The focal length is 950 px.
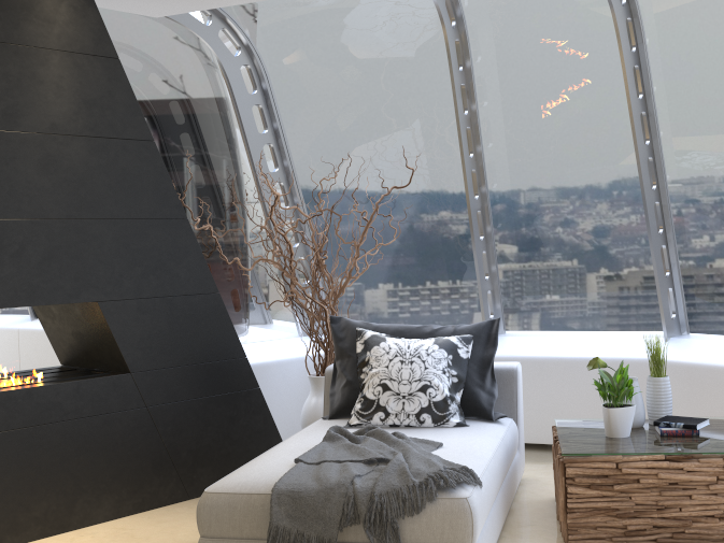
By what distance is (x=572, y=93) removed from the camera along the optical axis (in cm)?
618

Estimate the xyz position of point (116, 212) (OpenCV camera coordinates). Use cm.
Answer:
(-132, -32, 518)

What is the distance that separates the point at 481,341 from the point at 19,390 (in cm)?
243

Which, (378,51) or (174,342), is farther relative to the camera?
(378,51)

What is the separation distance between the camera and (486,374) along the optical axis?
17.2ft

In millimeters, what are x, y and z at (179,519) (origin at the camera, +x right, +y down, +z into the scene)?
(-956, 1301, 5114)

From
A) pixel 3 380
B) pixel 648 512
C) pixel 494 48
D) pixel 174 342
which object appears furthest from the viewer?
pixel 494 48

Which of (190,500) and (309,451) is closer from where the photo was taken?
(309,451)

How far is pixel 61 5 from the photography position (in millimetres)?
4950

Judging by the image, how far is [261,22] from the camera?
6769 mm

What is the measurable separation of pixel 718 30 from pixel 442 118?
195cm

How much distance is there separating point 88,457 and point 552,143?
11.5 feet

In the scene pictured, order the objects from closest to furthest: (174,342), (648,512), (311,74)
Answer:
(648,512), (174,342), (311,74)

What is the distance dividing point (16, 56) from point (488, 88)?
120 inches

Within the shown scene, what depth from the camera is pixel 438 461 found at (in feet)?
13.4

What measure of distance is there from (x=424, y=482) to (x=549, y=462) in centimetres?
244

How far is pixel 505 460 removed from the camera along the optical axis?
184 inches

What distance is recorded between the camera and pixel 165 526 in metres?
5.01

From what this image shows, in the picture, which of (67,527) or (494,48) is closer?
(67,527)

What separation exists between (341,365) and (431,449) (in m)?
1.20

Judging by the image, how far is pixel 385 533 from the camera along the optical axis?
3.73 metres

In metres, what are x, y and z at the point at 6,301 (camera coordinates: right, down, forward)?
(-1.73, 0.14, 4.75)

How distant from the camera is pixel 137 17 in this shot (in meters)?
6.35
